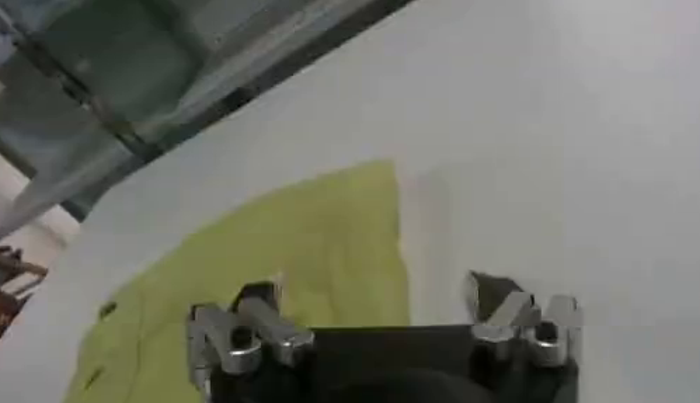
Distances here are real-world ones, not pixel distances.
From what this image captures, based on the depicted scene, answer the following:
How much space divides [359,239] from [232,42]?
3.975 ft

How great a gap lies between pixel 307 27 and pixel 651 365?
0.98 metres

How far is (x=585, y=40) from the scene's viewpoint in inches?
11.75

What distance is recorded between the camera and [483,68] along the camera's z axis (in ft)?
1.15

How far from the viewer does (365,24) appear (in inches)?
52.40

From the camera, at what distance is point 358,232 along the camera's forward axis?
0.977 feet

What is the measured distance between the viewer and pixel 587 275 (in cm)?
19.5

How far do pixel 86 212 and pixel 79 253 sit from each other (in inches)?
58.43

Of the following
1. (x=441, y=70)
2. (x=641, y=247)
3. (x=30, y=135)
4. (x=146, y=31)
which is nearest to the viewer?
(x=641, y=247)

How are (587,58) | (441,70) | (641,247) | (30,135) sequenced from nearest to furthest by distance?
(641,247) → (587,58) → (441,70) → (30,135)

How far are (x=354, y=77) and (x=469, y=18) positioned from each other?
0.431 ft

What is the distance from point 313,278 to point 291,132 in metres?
0.23

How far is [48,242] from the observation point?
95.09 inches

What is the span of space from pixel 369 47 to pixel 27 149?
1.78 metres

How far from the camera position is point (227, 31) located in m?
1.41

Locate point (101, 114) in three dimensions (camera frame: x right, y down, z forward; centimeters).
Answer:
(-57.3, -20.1, 108.4)

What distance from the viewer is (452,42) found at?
0.41 metres

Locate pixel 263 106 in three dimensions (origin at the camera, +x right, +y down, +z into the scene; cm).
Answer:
(-11.2, -12.4, 60.3)

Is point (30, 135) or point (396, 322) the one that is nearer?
point (396, 322)

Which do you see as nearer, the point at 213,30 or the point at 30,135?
the point at 213,30

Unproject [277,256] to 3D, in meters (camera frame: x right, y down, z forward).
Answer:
(-0.051, 0.038, 0.329)

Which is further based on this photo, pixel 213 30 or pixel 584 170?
pixel 213 30

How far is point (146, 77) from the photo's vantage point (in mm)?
1373
